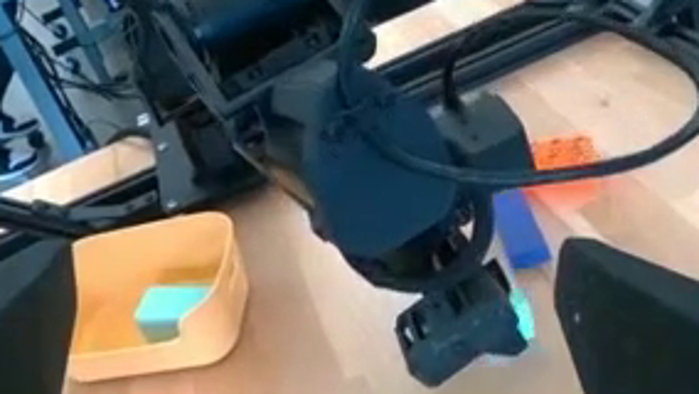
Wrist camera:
Out of the spot at pixel column 289, row 156 and the spot at pixel column 203, row 259, which is closer in?
The spot at pixel column 289, row 156.

Need the camera-distance difference: the spot at pixel column 577, row 269 minus the spot at pixel column 11, row 333.
About 0.03 meters.

Range to the spot at pixel column 545, row 13?
About 0.72 meters.

whats closer to the camera the spot at pixel column 525, row 158 or the spot at pixel column 653, row 368
The spot at pixel column 653, row 368.

